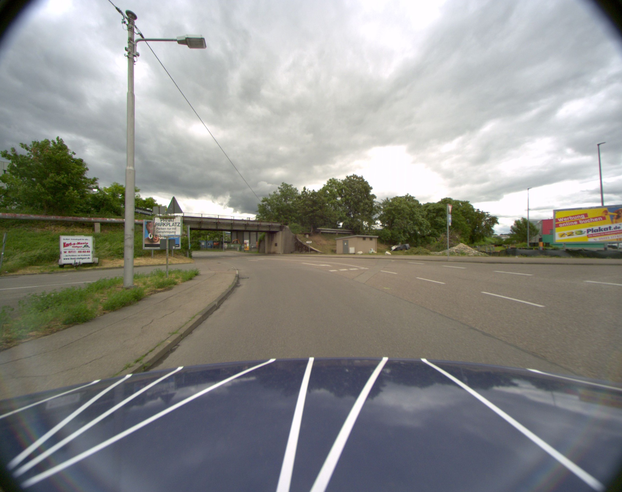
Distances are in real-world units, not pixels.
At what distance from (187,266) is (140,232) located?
37.2 ft

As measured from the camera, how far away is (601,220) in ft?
55.1

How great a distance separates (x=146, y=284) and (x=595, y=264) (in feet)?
76.0

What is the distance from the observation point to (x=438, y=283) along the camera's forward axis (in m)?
8.42

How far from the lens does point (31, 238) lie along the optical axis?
1869cm

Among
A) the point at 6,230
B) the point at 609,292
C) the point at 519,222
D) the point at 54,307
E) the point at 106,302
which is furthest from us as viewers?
the point at 519,222

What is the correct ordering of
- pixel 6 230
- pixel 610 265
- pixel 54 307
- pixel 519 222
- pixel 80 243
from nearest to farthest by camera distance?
pixel 54 307 < pixel 610 265 < pixel 80 243 < pixel 6 230 < pixel 519 222

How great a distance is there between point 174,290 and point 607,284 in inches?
579

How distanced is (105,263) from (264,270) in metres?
14.2

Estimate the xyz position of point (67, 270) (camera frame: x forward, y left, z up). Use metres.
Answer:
(15.11, 16.96, -1.52)

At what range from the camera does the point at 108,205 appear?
30.7 meters

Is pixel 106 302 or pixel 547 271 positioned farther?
pixel 547 271

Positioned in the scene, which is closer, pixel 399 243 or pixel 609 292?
pixel 609 292

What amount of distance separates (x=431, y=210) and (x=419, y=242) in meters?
15.3

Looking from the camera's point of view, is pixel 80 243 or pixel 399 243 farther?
pixel 399 243

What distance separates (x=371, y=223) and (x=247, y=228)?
2509 centimetres

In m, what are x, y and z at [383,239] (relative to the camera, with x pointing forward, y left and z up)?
(53.48, -17.49, 2.16)

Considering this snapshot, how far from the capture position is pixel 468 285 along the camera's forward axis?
781 cm

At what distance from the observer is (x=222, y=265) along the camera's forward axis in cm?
2075

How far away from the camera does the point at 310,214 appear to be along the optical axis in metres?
40.5

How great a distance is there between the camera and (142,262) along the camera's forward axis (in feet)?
63.3

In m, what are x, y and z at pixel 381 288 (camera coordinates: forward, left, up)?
(7.99, -2.52, -1.46)

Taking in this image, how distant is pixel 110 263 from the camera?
18.7m
